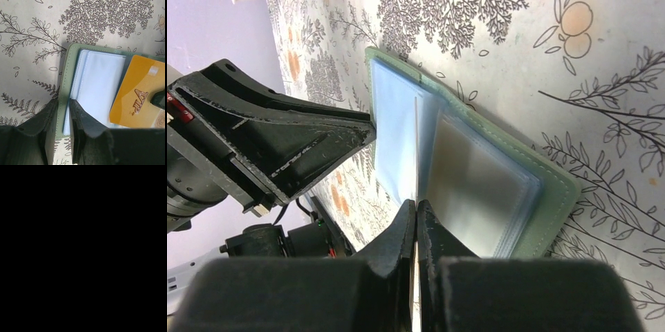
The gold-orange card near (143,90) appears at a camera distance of seventeen centimetres.
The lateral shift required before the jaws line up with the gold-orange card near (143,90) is nine centimetres right.
